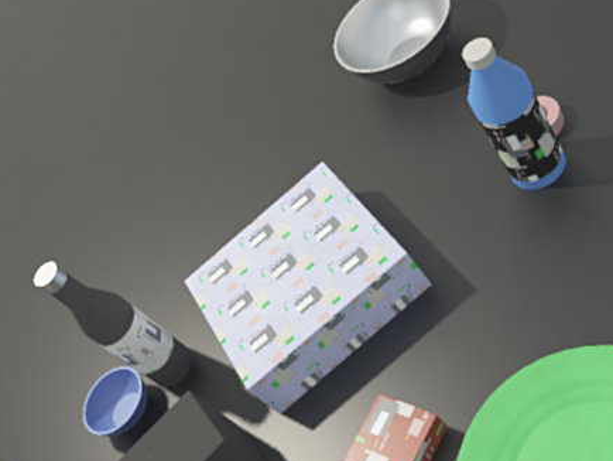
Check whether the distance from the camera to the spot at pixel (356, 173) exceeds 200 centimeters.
nope

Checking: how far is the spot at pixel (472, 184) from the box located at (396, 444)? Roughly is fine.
34 centimeters

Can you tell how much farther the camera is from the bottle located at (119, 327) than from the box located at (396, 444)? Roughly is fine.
16 centimeters

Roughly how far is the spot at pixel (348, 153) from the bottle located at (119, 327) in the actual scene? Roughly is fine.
38 centimeters

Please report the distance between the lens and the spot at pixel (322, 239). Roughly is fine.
103 centimeters

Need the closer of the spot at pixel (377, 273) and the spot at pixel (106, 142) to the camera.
the spot at pixel (377, 273)

